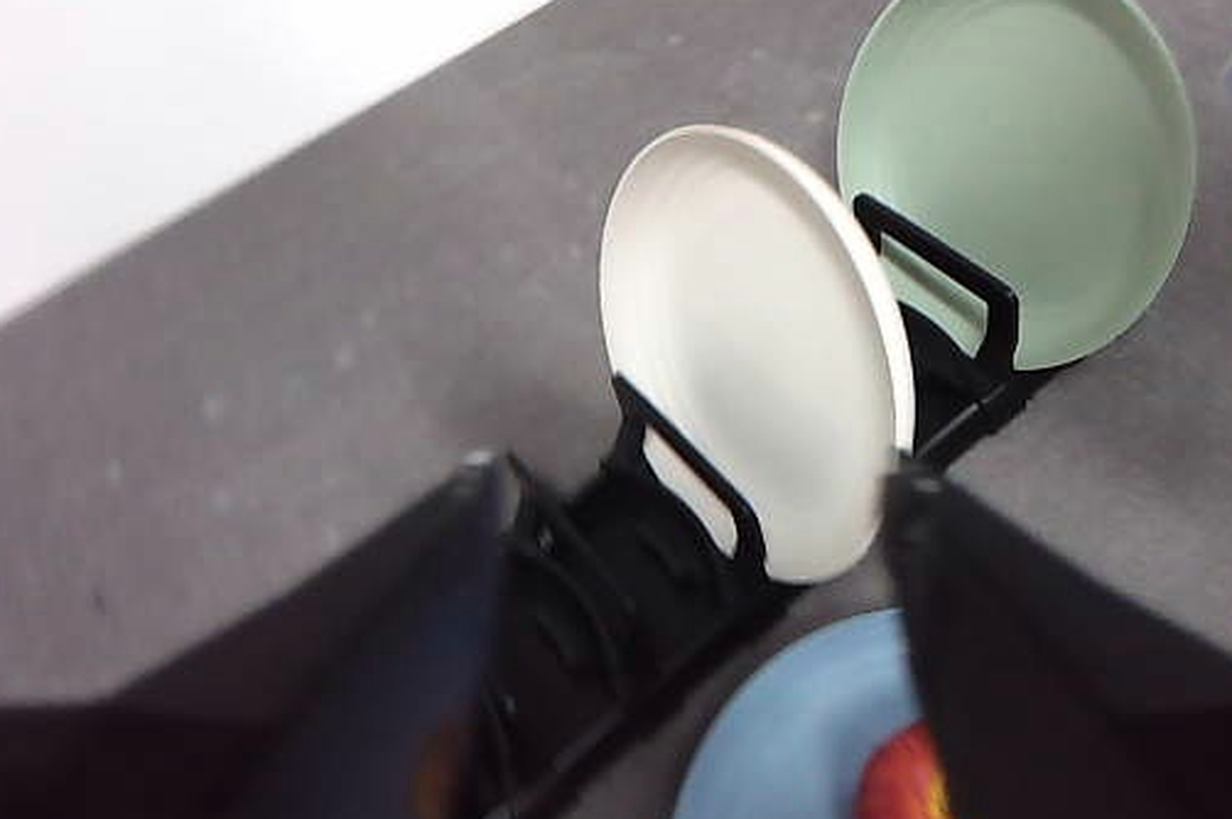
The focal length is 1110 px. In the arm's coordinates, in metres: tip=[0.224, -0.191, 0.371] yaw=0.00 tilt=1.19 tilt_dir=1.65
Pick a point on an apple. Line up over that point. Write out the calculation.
Apple: pixel (901, 800)
Spot straight below the gripper: below the picture
Gap right in the picture ≈ 0.020 m
Gap up in the picture ≈ -0.042 m, after correcting for the viewing angle (in raw pixels, the point is above the landing spot)
Picture right, in the arm's axes = (cos(yaw), sin(yaw)) = (cos(0.00), sin(0.00)) = (1.000, 0.000)
Picture up, in the arm's axes = (-sin(yaw), cos(yaw)) = (0.000, 1.000)
Move = gap right × picture right + gap up × picture up = 0.020 × (1.000, 0.000) + (-0.042) × (0.000, 1.000) = (0.020, -0.042) m
New position = tip + move = (0.224, -0.191) + (0.020, -0.042) = (0.244, -0.233) m
Distance to move = √(0.020² + (-0.042)²) = 0.047 m
Lined up before the move (within 0.02 m)? 0.047 ≥ 0.02, so no
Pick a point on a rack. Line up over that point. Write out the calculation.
Rack: pixel (627, 582)
Spot straight below the gripper: below the picture
Gap right in the picture ≈ -0.100 m
Gap up in the picture ≈ 0.205 m
Picture right, in the arm's axes = (cos(yaw), sin(yaw)) = (cos(0.00), sin(0.00)) = (1.000, 0.000)
Picture up, in the arm's axes = (-sin(yaw), cos(yaw)) = (0.000, 1.000)
Move = gap right × picture right + gap up × picture up = -0.100 × (1.000, 0.000) + 0.205 × (0.000, 1.000) = (-0.100, 0.205) m
New position = tip + move = (0.224, -0.191) + (-0.100, 0.205) = (0.124, 0.014) m
Distance to move = √((-0.100)² + 0.205²) = 0.228 m
Lined up before the move (within 0.02 m)? 0.228 ≥ 0.02, so no
